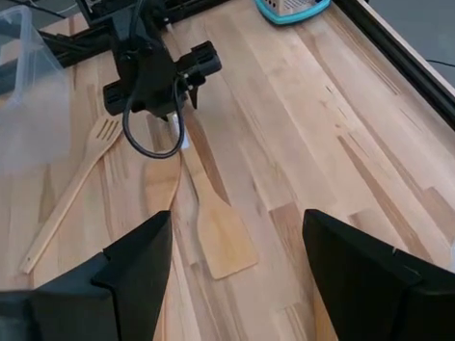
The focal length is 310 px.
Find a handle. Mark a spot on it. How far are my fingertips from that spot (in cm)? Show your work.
Where the fingertips would meet: pixel (243, 221), depth ≈ 10.9 cm
Handle: pixel (47, 231), depth ≈ 48.3 cm
Forward = object depth - fingertip depth = 48.3 - 10.9 = 37.4 cm
Right of the fingertips ≈ -26.8 cm
Down from the fingertips ≈ 8.1 cm
Total distance = sqrt(forward^2 + right^2 + down^2) = sqrt(37.4^2 + (-26.8)^2 + 8.1^2) = 46.7 cm
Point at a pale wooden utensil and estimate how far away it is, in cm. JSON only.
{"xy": [105, 132], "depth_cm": 55.8}
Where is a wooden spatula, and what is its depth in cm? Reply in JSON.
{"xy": [225, 240], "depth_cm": 41.9}
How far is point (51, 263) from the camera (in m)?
0.461
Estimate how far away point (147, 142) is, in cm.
53.2
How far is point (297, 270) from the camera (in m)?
0.381
